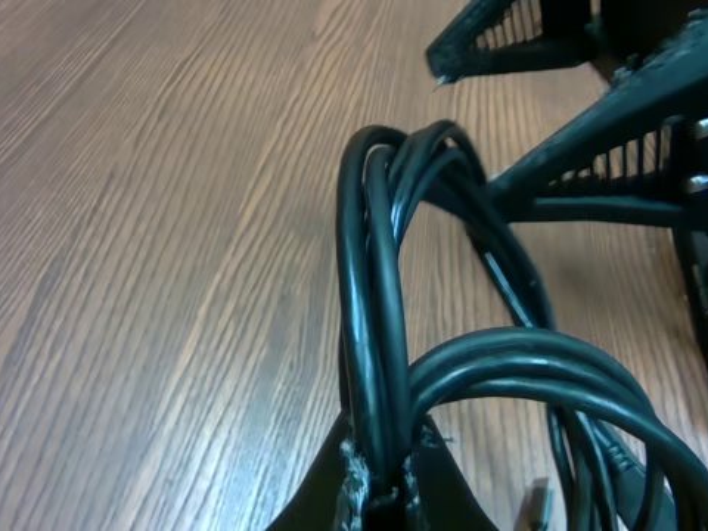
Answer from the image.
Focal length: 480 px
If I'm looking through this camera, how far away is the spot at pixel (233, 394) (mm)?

319 mm from the camera.

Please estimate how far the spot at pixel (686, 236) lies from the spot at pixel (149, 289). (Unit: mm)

The distance is about 423 mm.

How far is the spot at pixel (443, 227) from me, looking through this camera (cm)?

39.7 cm, roughly.

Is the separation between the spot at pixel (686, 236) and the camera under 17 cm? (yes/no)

No

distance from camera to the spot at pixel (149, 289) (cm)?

36.5 cm or so.

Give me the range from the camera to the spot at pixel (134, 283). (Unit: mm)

Maybe 368 mm.

